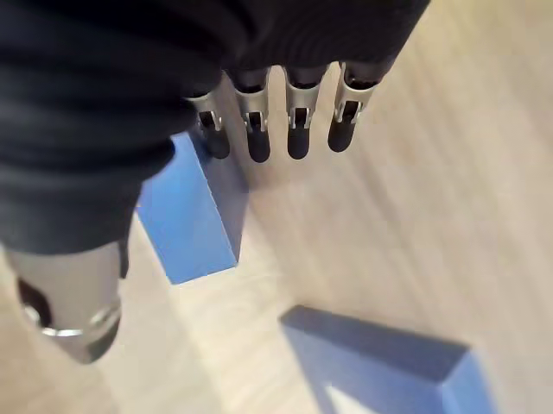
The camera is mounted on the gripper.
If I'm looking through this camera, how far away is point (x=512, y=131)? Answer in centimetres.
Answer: ~9.7 cm.
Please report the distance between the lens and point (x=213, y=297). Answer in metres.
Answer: ~0.320 m.
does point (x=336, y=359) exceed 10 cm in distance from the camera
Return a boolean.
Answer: True
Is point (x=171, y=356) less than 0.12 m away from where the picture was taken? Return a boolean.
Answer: False
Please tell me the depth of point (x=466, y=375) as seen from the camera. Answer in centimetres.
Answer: ~14.8 cm.
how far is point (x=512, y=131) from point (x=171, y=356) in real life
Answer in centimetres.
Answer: ~33.8 cm.
